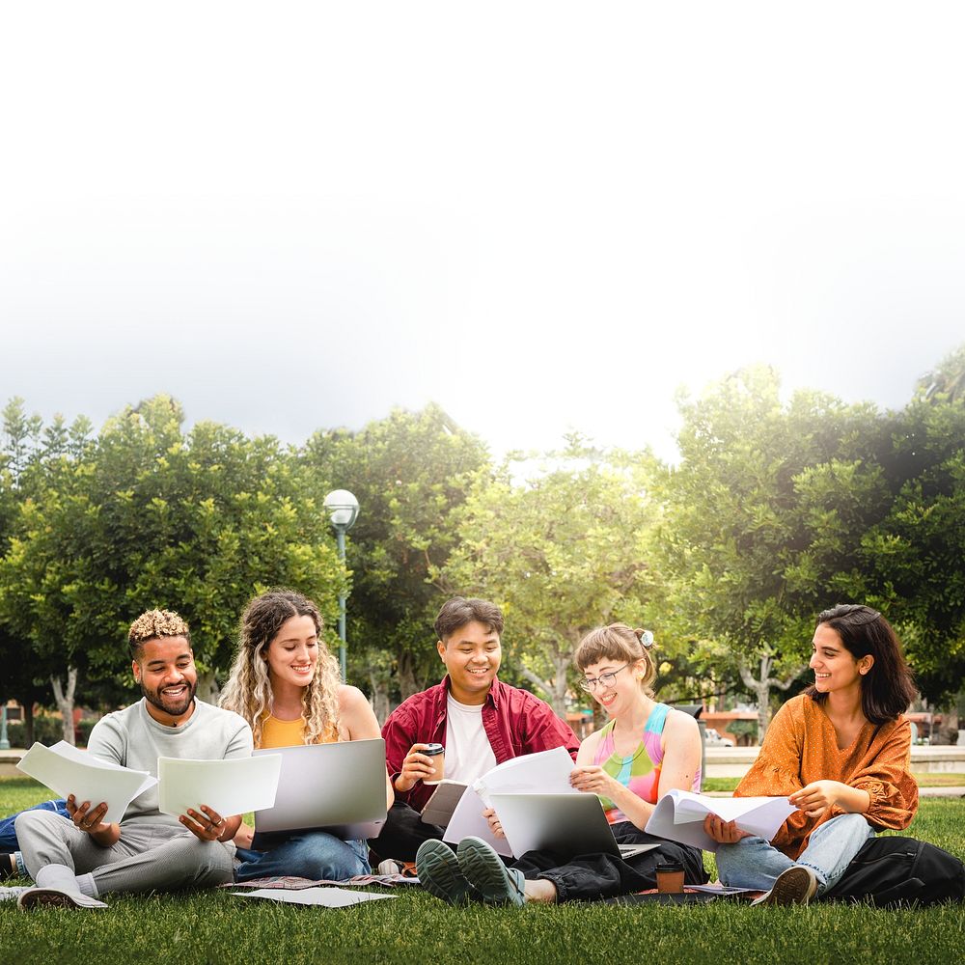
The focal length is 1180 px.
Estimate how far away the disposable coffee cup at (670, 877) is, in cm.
534.4
